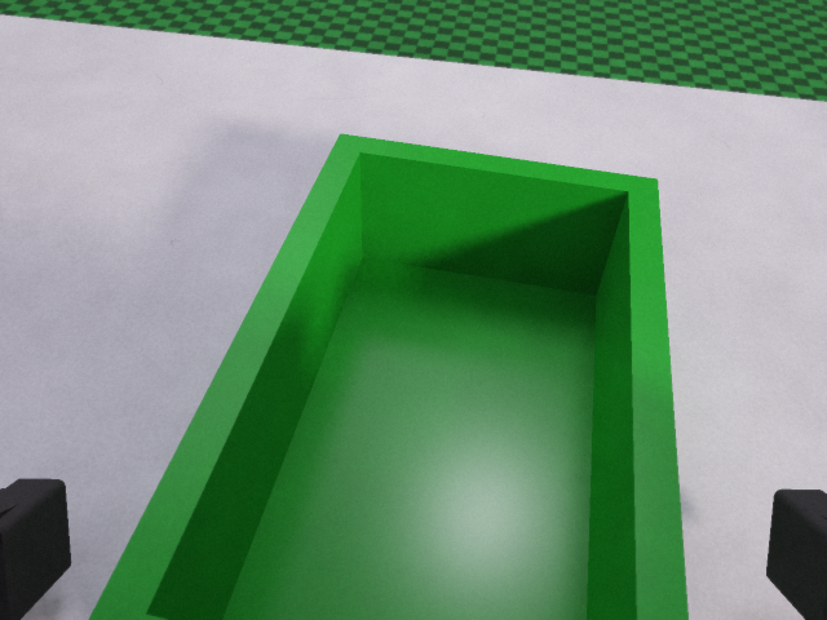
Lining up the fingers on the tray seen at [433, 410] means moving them 0.1 inches to the right and 0.4 inches up.
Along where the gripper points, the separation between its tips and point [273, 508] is 0.5 inches.
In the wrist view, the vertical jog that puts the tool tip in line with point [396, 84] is 3.4 inches up.
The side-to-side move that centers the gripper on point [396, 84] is 0.3 inches to the left.
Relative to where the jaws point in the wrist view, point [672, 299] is 1.1 inches up.
